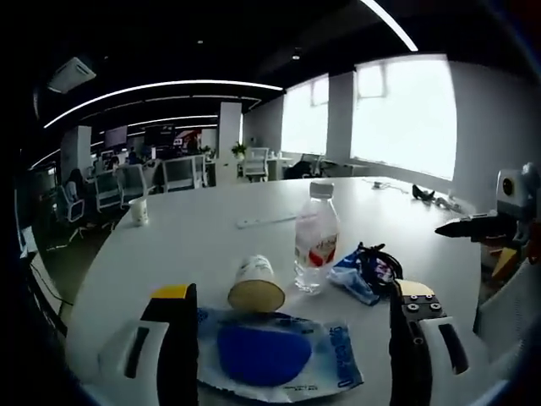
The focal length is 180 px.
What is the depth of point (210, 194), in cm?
80.1
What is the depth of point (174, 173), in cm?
188.1
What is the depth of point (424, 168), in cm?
178.1
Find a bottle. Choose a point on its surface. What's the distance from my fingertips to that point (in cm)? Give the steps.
Where the fingertips would meet: pixel (284, 278), depth ≈ 12.4 cm
Bottle: pixel (316, 224), depth ≈ 22.7 cm
Forward = object depth − fingertip depth = 22.7 − 12.4 = 10.3 cm
Right of the fingertips ≈ 3.8 cm
Down from the fingertips ≈ -3.1 cm
Total distance = √(forward² + right² + down²) = √(10.3² + 3.8² + (-3.1)²) = 11.4 cm
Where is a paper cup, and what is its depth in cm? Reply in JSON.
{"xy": [138, 205], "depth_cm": 42.1}
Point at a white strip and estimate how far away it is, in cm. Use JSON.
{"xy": [196, 80], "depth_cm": 271.6}
